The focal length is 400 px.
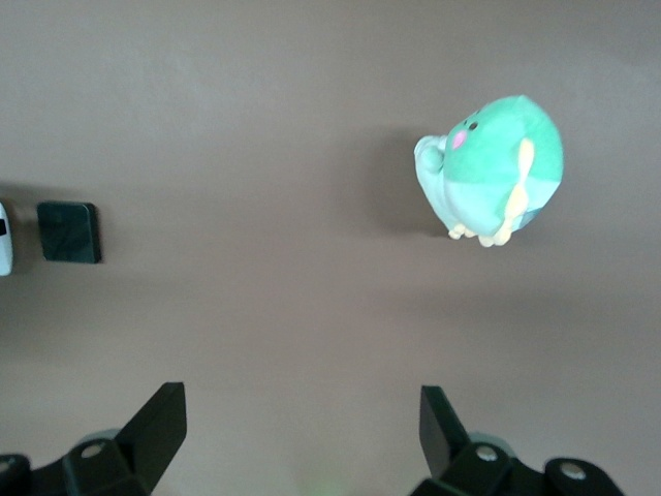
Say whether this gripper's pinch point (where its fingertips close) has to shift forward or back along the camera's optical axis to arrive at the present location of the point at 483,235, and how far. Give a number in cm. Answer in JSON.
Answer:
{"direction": "forward", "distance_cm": 22.3}

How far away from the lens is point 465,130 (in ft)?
1.195

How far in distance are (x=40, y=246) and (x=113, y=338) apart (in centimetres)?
16.5

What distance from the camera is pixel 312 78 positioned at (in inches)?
19.39

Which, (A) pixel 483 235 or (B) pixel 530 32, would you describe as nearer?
(A) pixel 483 235

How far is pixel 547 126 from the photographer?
34.4 centimetres

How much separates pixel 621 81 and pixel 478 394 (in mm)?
456

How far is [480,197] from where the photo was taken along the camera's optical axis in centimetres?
35.9

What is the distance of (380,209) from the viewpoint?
53.1 centimetres

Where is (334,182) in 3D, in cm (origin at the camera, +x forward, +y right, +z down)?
(52.4, 0.1, -8.8)

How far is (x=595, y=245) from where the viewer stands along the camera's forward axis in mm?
533

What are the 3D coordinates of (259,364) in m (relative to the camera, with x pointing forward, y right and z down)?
(0.596, -0.109, 0.171)

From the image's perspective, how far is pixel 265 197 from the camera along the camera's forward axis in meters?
0.532

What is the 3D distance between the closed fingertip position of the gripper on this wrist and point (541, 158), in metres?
0.290

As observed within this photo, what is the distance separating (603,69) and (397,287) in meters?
0.369

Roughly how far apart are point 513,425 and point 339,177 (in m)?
0.459

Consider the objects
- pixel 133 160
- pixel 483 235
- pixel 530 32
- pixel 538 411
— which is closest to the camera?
pixel 483 235

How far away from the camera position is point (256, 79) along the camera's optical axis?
0.495 meters

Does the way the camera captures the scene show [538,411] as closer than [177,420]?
No

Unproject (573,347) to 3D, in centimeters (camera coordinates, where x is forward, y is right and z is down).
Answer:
(57.1, 34.7, 14.1)

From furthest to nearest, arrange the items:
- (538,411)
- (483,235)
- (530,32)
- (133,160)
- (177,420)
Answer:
(538,411) > (133,160) > (530,32) > (483,235) > (177,420)

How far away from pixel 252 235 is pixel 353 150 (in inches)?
6.95

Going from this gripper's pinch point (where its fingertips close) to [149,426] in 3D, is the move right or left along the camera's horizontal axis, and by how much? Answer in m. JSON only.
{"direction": "left", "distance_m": 0.045}

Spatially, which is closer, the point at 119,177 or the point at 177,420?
the point at 177,420

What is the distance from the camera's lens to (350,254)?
548mm

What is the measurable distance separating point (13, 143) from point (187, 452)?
1.701 feet

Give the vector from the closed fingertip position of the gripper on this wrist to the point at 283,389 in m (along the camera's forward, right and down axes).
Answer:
(0.441, -0.064, 0.152)
